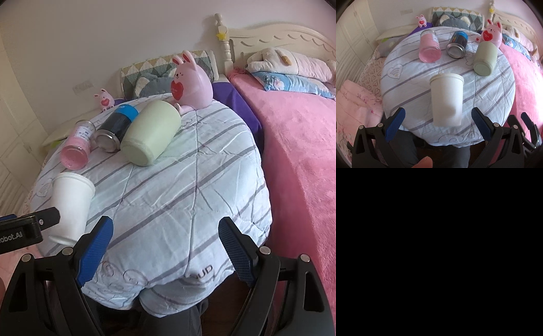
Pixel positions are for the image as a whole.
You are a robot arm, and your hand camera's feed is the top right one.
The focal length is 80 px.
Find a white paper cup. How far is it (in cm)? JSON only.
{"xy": [446, 99], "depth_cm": 13.3}
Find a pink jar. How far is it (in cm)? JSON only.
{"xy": [429, 47], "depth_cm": 20.0}
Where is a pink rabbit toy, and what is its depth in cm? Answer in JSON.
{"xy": [491, 35], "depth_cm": 23.9}
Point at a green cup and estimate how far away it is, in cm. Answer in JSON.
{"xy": [486, 59], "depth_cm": 17.2}
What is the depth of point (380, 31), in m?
1.206
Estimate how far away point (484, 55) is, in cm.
17.9
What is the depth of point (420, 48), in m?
0.211
